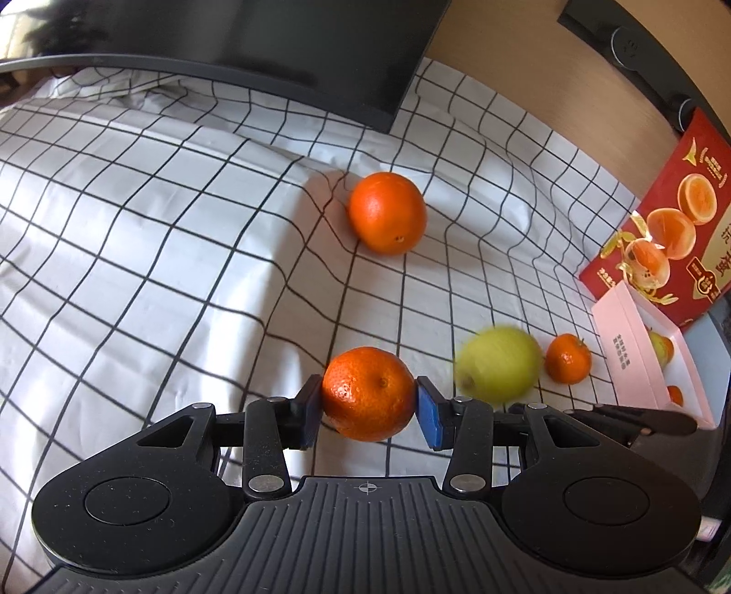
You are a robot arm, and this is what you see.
Q1. narrower than 9 cm, the small orange near x=369, y=390?
A: No
B: Yes
A1. B: Yes

Q2. How far away from the viewer does the black grid near x=181, y=254 sit?
A: 31.7 cm
B: 19.4 cm
C: 52.0 cm
D: 85.2 cm
A2. B: 19.4 cm

Q3. Depth estimate for the small orange near x=369, y=390, please.
A: 12.6 cm
B: 19.0 cm
A3. A: 12.6 cm

Q4. what is distance between the black grid near x=181, y=254 and the small orange near x=369, y=390
A: 15.0 cm
B: 24.5 cm
A4. A: 15.0 cm

